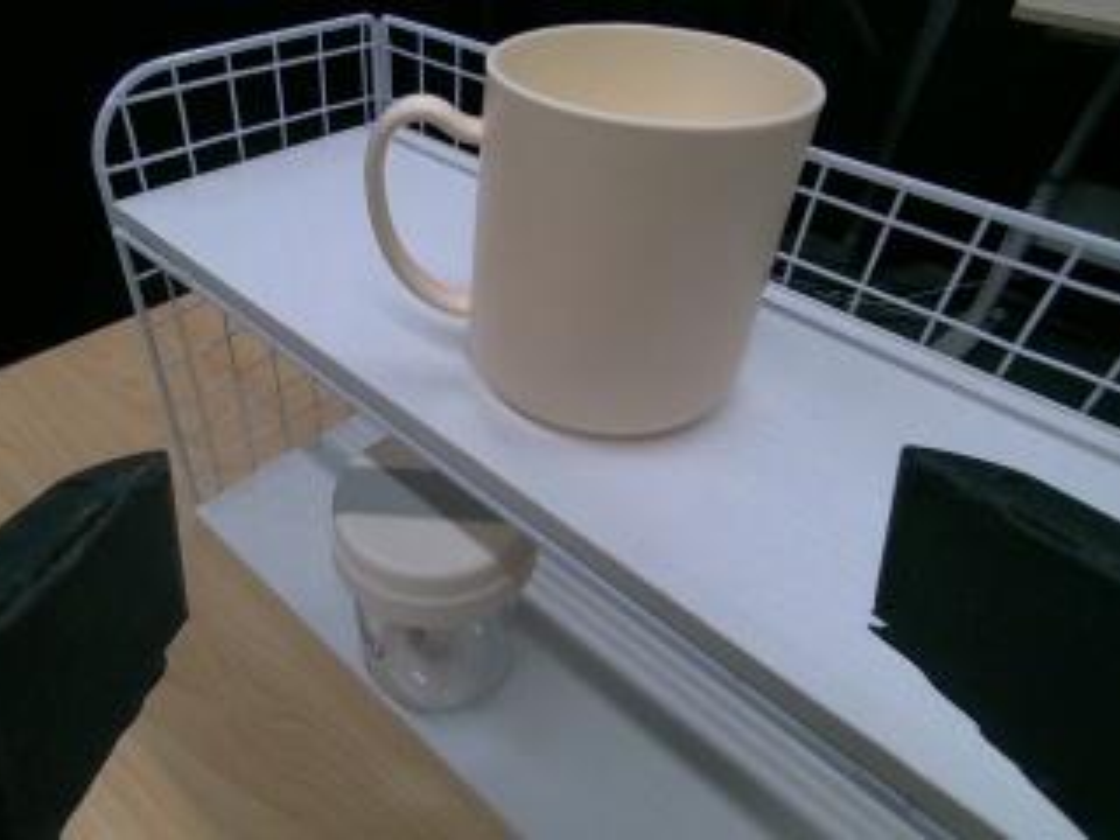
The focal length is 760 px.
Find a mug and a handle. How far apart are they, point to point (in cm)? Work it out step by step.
Mug: at (638, 134), depth ≈ 15.7 cm
Handle: at (428, 110), depth ≈ 19.2 cm
Difference across the image ≈ 4.9 cm
Depth difference = 19.2 - 15.7 = 3.5 cm
Total distance = √(difference across the image² + depth difference²) = √(4.9² + 3.5²) = 6.0 cm
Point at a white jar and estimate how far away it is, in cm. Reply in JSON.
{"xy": [432, 561], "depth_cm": 27.0}
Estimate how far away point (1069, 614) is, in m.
0.065
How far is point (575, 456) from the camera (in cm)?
21.2
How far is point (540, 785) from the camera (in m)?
0.325
